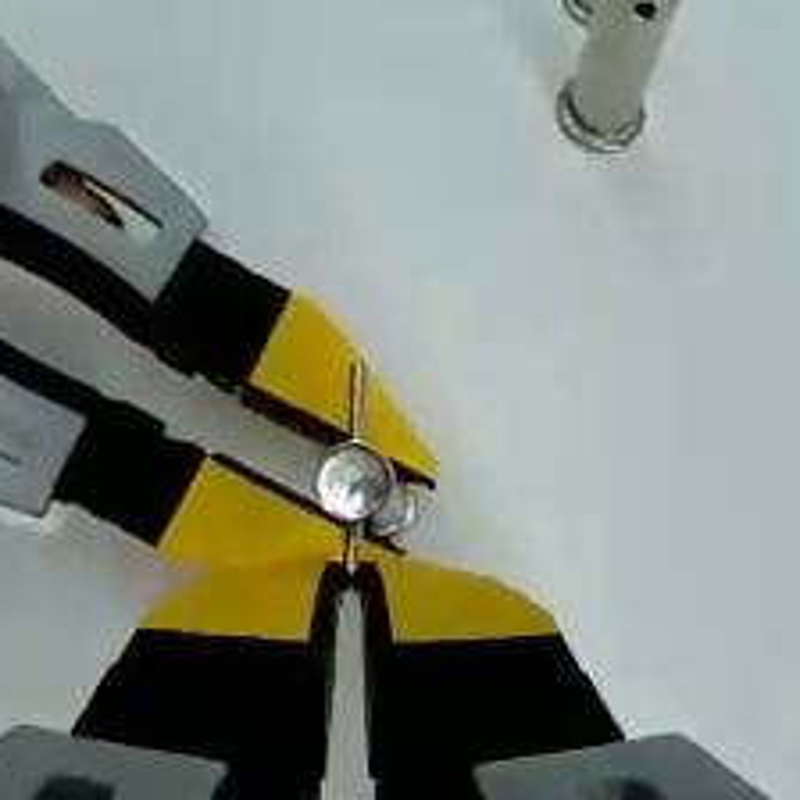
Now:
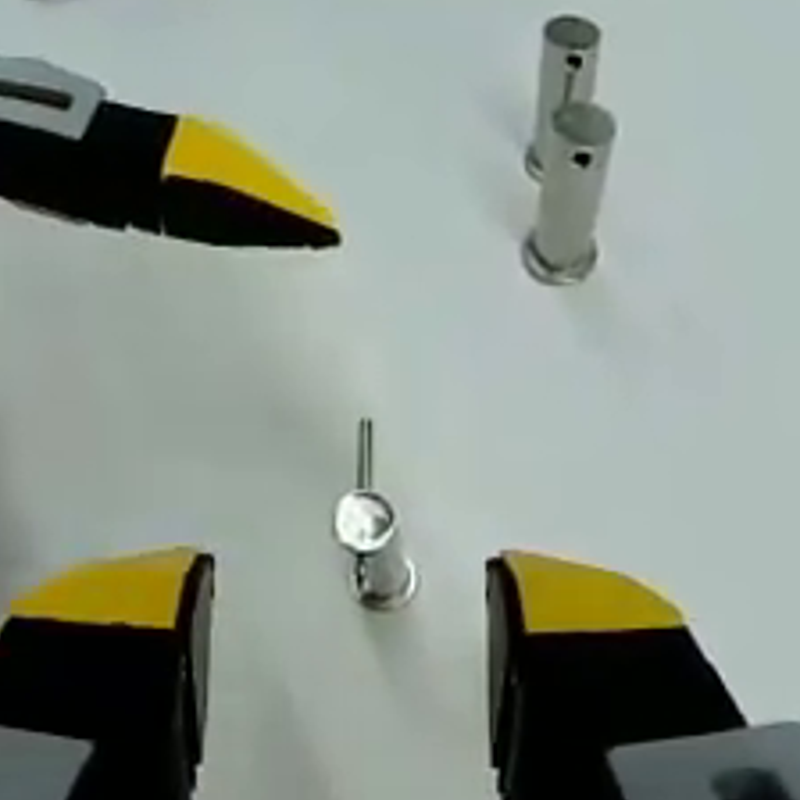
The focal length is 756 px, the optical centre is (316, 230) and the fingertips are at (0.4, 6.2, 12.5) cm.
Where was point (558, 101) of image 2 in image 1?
out of view
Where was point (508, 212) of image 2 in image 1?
[543, 54]
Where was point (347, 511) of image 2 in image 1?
[335, 473]
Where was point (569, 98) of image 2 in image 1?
out of view
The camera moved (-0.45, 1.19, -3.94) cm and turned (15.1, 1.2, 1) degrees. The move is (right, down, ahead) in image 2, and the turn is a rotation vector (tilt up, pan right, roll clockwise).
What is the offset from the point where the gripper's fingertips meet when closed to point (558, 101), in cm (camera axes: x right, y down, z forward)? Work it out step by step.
Match in image 1: out of view, so can't triangulate
Estimated depth ~ 24.6 cm
Right of the camera ~ 8.3 cm
Down from the camera ~ -4.4 cm
From the fingertips = (right, down, depth) - fingertips = (8.3, -4.4, 24.6) - (0.4, 6.2, 12.5) = (7.9, -10.6, 12.1) cm
Between the fingers? no
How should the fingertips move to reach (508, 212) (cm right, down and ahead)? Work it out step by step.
Match in image 1: (543, 54)
Lens distortion: too large to triangulate
Estimated depth ~ 26.9 cm
Right of the camera ~ 7.0 cm
Down from the camera ~ -0.7 cm
From the fingertips = (right, down, depth) - fingertips = (7.0, -0.7, 26.9) - (0.4, 6.2, 12.5) = (6.6, -6.9, 14.4) cm
Between the fingers? no
